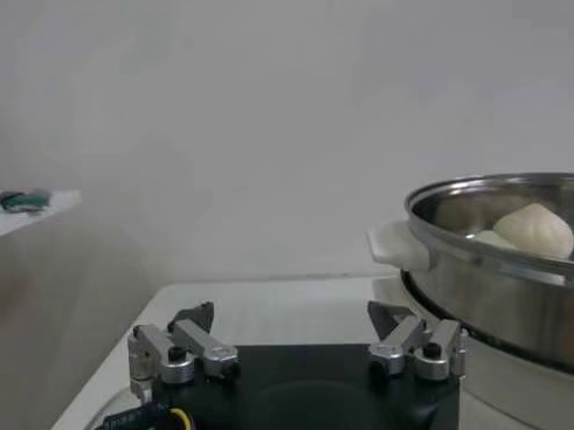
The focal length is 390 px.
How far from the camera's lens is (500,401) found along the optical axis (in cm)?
28.2

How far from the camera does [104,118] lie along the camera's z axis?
67.9cm

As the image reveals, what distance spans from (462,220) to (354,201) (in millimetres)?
262

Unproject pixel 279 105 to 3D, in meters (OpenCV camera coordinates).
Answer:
(-0.013, -0.187, 0.659)

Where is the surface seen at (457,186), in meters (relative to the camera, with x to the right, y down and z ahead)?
(0.198, -0.033, 0.453)

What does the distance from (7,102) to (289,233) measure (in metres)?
0.570

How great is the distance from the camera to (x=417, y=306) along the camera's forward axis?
0.335m

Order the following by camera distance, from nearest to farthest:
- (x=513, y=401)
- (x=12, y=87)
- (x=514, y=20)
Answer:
(x=513, y=401) < (x=514, y=20) < (x=12, y=87)

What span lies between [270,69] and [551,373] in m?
0.562

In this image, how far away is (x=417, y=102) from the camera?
2.123 ft

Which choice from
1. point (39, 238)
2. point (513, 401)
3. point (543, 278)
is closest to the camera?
point (543, 278)

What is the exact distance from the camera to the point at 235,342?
1.787 feet

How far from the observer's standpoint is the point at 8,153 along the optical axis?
0.703 meters

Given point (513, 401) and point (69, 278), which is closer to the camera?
point (513, 401)

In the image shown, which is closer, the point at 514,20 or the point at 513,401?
the point at 513,401

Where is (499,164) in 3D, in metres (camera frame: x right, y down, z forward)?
(0.364, -0.087, 0.669)

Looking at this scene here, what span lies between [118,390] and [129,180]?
0.386 m

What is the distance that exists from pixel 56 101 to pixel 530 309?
760 millimetres

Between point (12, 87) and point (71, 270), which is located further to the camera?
point (71, 270)

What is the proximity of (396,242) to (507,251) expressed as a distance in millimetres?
104

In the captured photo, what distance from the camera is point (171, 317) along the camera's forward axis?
2.029 feet

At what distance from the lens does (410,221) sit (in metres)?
0.343

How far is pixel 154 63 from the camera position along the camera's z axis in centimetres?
65.0
